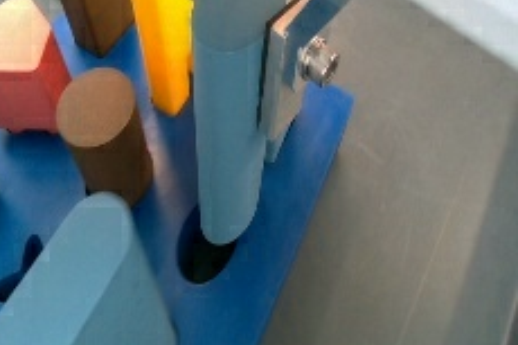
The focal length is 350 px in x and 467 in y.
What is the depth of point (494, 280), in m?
0.240
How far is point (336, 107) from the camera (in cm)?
24.3
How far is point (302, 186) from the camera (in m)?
0.217
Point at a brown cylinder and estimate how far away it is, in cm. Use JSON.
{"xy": [97, 116], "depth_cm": 17.8}
